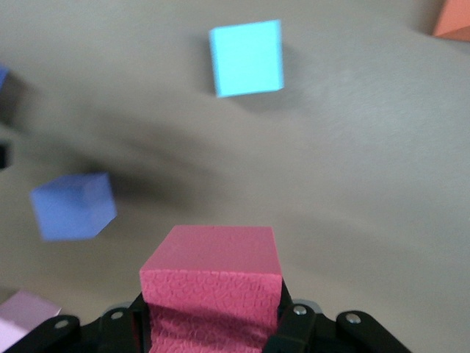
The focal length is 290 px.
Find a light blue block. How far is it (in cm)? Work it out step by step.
Position in the image: (247, 51)
Edges: (244, 24), (252, 93)
Size in pixels = sqrt((252 - 244)**2 + (93 - 24)**2) = 69 px
True size ~ 5.9 cm
Depth = focal length * true size / size in pixels = 290 * 5.9 / 69 = 24.8 cm
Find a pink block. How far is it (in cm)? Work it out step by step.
Position in the image: (211, 281)
Edges: (142, 289), (280, 289)
Size in pixels = 280 - 142 = 138 px
True size ~ 5.8 cm
Depth = focal length * true size / size in pixels = 290 * 5.8 / 138 = 12.2 cm
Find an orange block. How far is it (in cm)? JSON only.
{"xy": [452, 26], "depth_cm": 27.6}
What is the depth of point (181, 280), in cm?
11.5
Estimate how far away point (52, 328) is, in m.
0.10
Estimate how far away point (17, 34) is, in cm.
31.0
